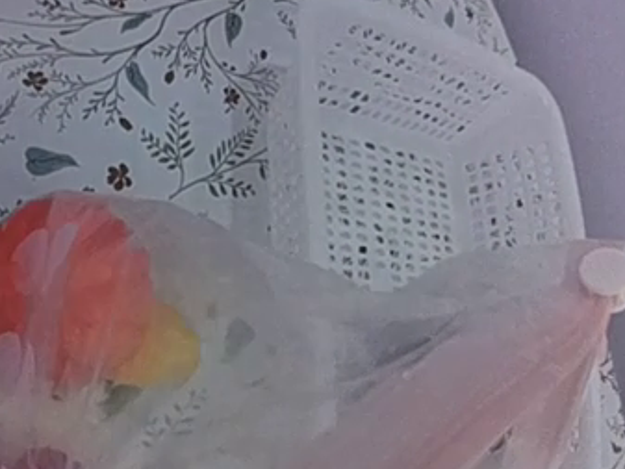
real distance the spot at pixel [290, 10] to the spot at pixel [431, 93] (cm) = 13
the spot at pixel [620, 399] camera range (cm) = 65
depth reading for the spot at pixel [607, 65] (cm) = 66
